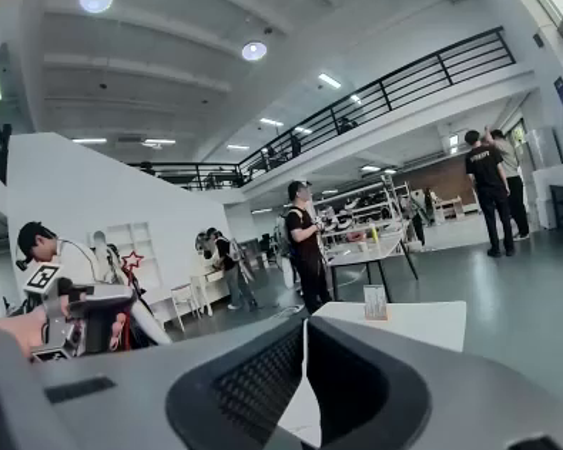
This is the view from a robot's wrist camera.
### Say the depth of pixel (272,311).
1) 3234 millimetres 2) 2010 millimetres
1

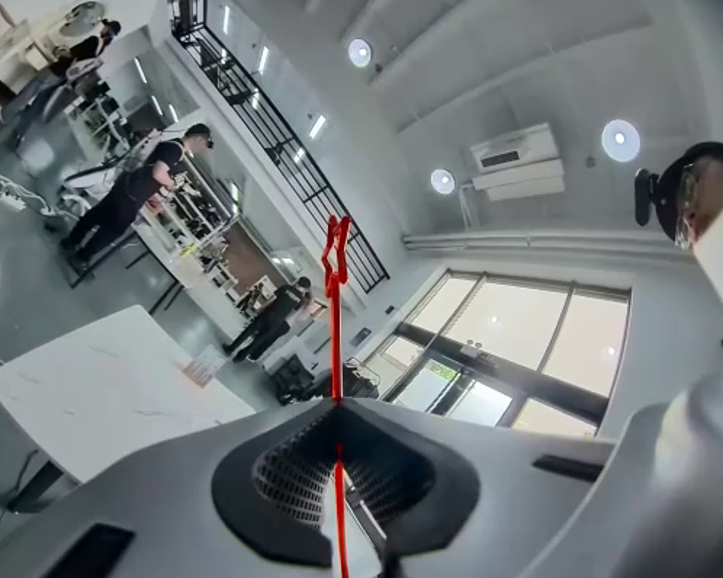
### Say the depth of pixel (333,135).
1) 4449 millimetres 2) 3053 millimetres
1

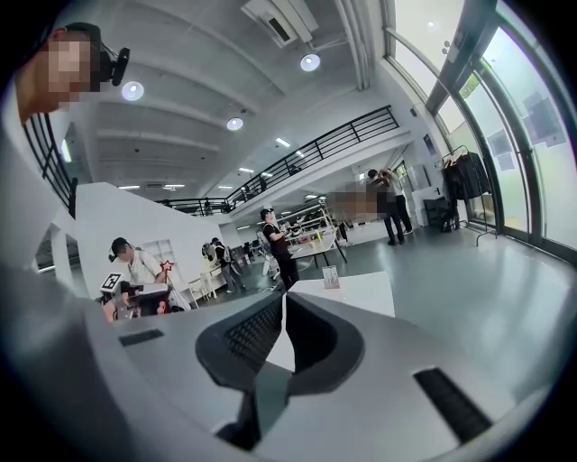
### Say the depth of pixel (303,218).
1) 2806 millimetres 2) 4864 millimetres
2

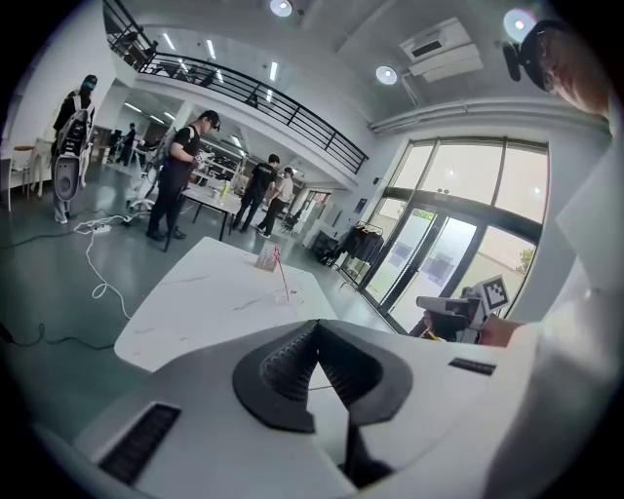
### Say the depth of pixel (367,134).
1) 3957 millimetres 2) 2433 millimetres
1

